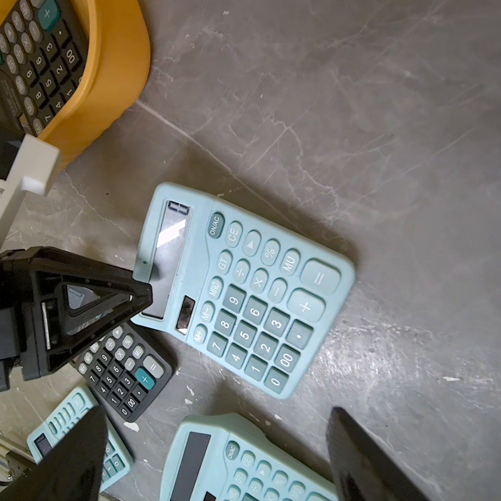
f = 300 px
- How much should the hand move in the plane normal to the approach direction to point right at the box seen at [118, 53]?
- left: 65 mm and up: 110 mm
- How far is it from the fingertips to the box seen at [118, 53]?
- 216 mm
